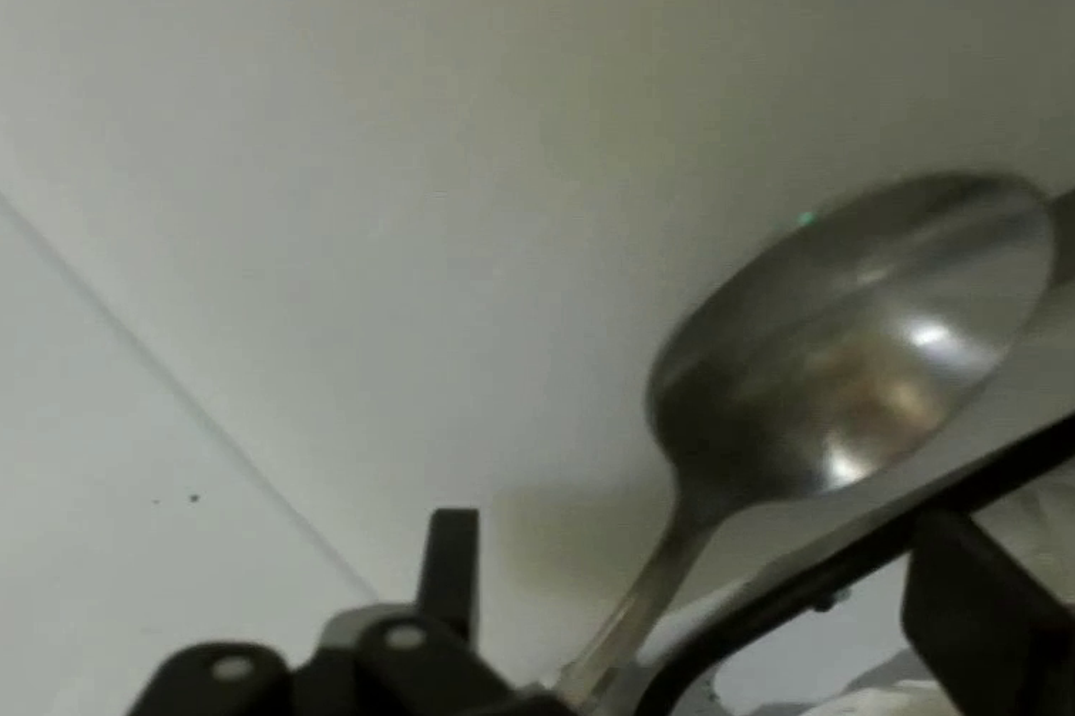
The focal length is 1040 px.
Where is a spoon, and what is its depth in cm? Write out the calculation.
Location: (817, 367)
Edge pixels: (689, 316), (836, 488)
Apparent size = sqrt((836 - 689)**2 + (488 - 316)**2) = 226 px
True size ~ 3.0 cm
Depth = focal length * true size / apparent size = 1040 * 3.0 / 226 = 13.8 cm
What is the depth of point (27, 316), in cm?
15.9
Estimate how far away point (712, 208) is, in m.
0.145
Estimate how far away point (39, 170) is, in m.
0.145
